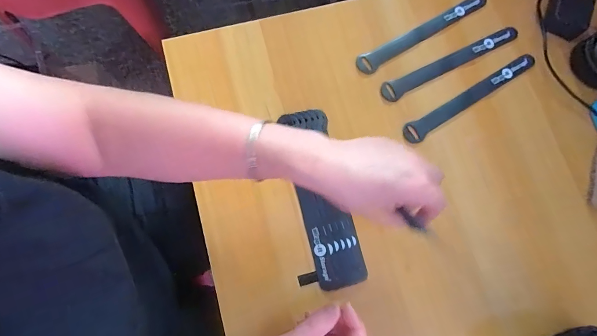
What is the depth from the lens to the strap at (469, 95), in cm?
40.3
